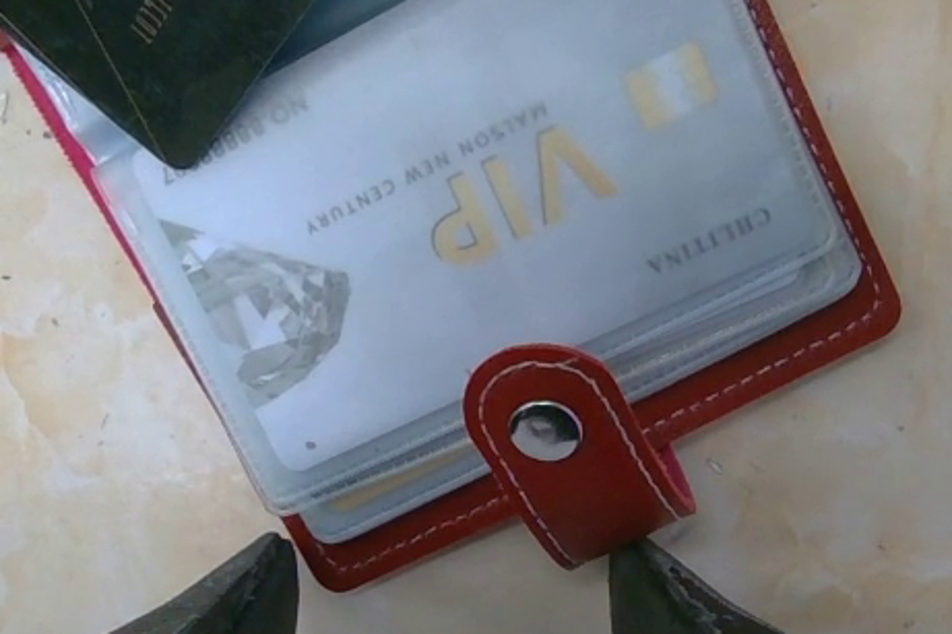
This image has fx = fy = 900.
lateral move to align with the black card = 3.8 cm left.
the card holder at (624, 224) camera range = 12.7 cm.
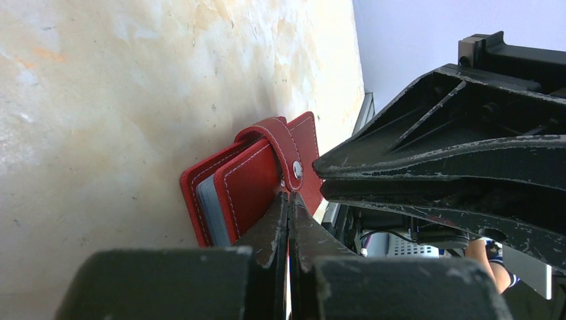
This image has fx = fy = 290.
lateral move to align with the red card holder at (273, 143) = 0.7 cm left.
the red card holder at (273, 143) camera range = 13.8 cm.
